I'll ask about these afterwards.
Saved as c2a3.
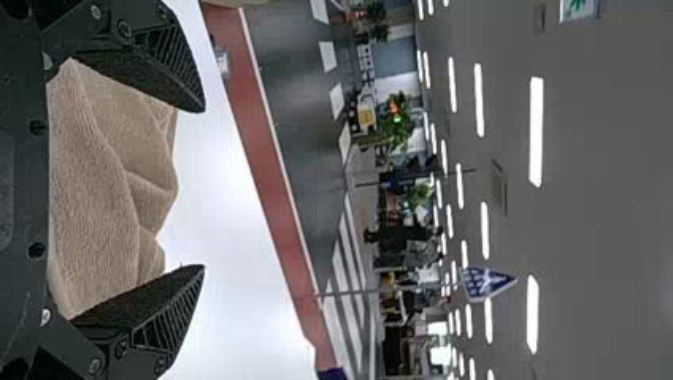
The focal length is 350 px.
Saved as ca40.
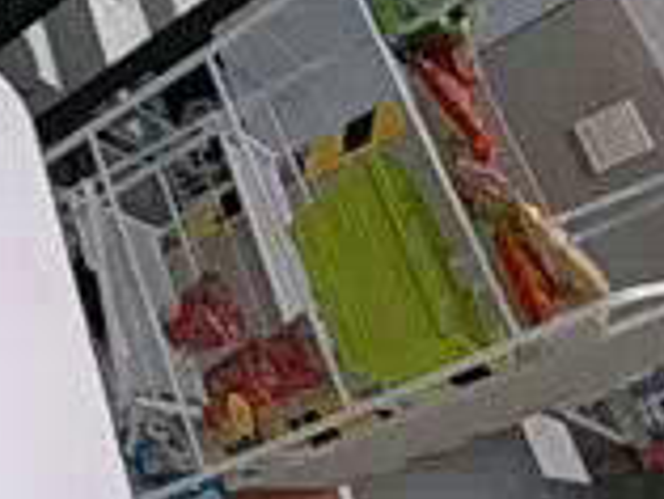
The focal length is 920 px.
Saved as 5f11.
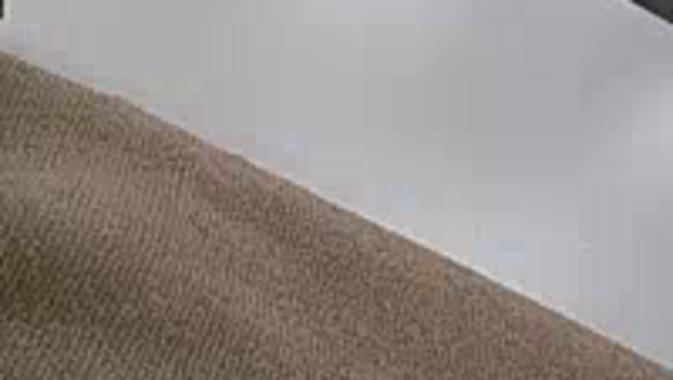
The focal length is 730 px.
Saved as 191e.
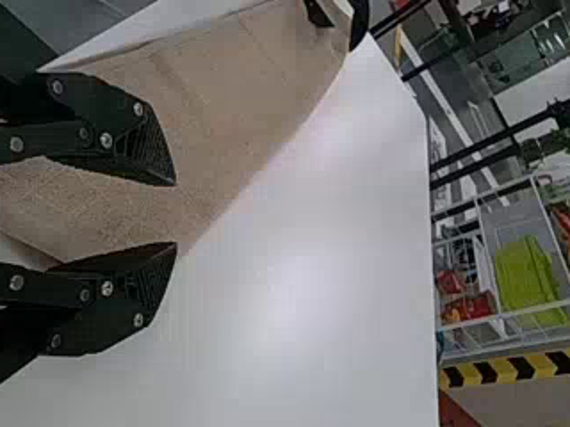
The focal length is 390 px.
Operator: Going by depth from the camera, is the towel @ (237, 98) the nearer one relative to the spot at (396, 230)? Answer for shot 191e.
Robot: Yes
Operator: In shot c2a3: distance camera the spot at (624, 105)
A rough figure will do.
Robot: 2.5 m
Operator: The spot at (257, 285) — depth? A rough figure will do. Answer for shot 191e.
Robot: 0.4 m
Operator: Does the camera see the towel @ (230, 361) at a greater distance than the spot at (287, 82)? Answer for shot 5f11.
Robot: No
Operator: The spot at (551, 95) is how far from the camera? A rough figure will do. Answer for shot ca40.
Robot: 2.2 m
